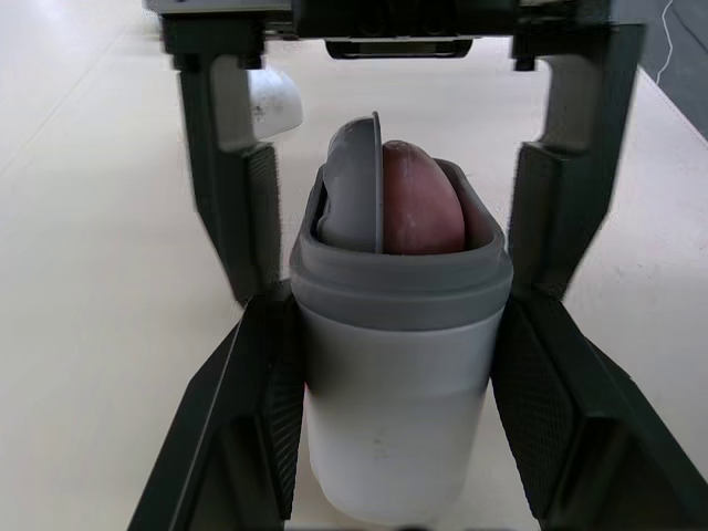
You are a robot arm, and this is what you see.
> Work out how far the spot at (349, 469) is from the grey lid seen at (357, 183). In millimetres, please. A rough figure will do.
59
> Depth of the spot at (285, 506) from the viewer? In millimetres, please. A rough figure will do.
73
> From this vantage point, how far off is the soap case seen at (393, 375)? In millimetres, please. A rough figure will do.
74
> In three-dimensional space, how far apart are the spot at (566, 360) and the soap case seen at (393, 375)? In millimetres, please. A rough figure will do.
27
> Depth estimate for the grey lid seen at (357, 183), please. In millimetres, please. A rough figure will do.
78
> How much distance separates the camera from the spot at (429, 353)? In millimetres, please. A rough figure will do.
72
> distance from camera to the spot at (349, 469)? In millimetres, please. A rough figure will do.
91
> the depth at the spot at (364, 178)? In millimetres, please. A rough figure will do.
77
